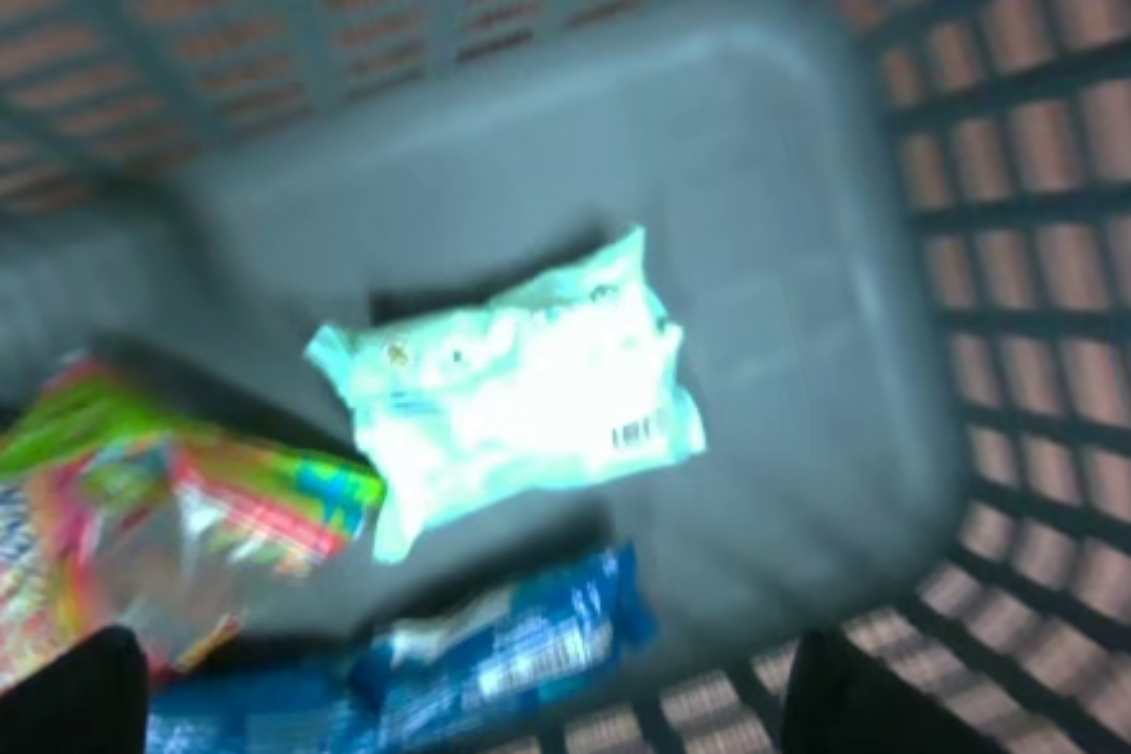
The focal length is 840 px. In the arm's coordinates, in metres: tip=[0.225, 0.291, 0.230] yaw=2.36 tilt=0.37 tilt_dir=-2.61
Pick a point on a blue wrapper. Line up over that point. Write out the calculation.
Blue wrapper: at (265, 734)
Spot straight below the gripper: (400, 430)
Error right in the picture ~ -0.046 m
Error up in the picture ~ -0.107 m
Picture right, in the arm's axes = (cos(yaw), sin(yaw)) = (cos(2.36), sin(2.36)) = (-0.710, 0.704)
Picture up, in the arm's axes = (-sin(yaw), cos(yaw)) = (-0.704, -0.710)
Move = error right * picture right + error up * picture up = -0.046 * (-0.710, 0.704) + (-0.107) * (-0.704, -0.710) = (0.108, 0.044) m
New position = tip + move = (0.225, 0.291) + (0.108, 0.044) = (0.333, 0.335) m
Distance to move = sqrt(0.108**2 + 0.044**2) = 0.117 m
Lined up before the move (within 0.02 m)? 0.117 >= 0.02, so no
